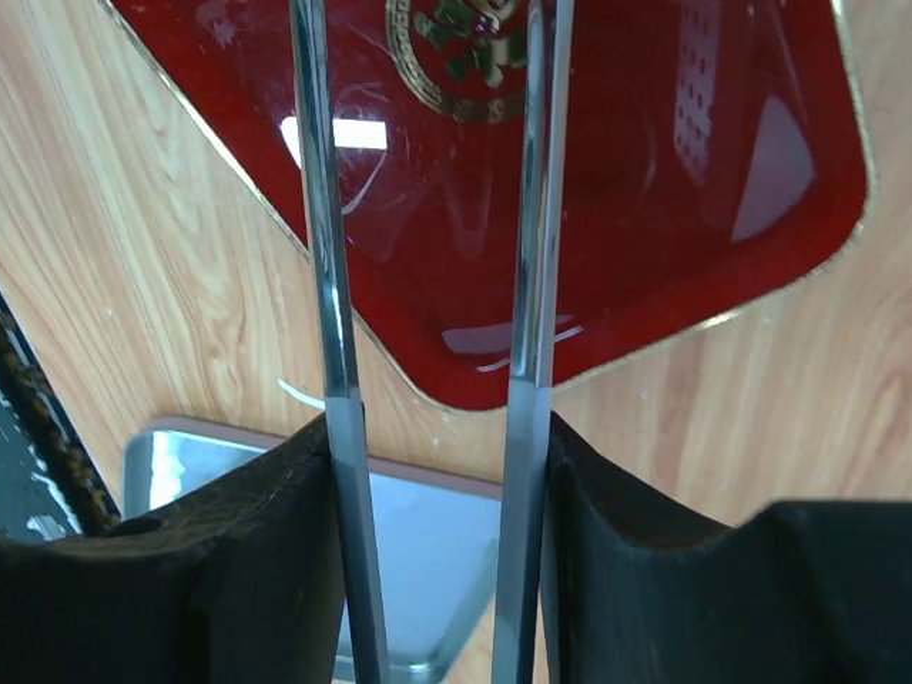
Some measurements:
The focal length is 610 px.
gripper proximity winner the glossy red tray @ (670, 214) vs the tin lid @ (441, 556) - The glossy red tray
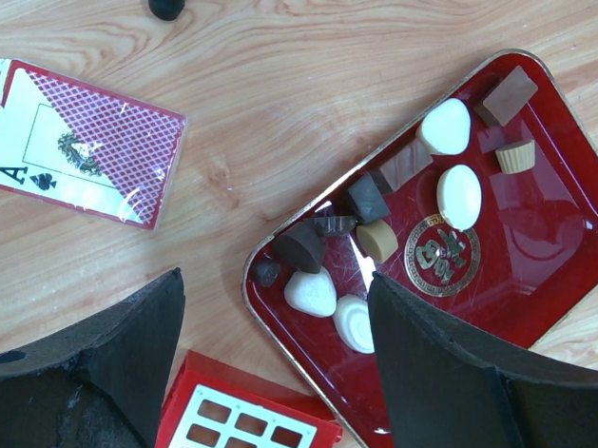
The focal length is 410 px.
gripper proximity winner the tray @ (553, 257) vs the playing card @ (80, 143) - The playing card
